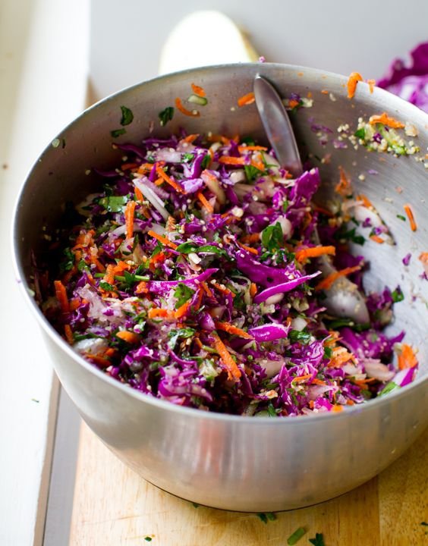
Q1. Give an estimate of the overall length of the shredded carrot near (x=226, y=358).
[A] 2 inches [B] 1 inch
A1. [B] 1 inch

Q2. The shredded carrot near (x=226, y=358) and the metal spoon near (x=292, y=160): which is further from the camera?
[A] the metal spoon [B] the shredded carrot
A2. [A] the metal spoon

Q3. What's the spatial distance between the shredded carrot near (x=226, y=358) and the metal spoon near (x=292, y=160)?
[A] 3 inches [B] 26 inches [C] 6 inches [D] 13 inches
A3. [C] 6 inches

